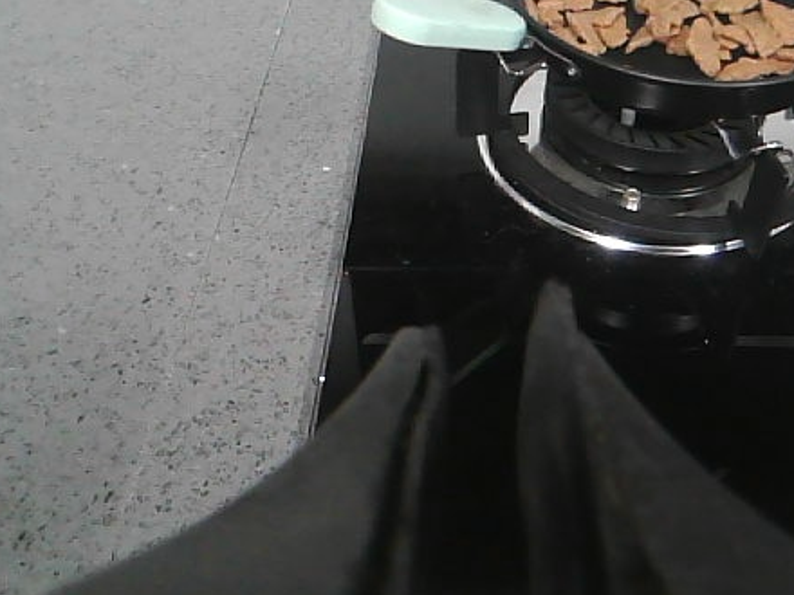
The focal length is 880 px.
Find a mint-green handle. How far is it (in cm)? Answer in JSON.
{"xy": [437, 20], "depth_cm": 31.8}
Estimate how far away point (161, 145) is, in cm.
45.3
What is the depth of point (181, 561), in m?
0.064
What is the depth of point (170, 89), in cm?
48.8
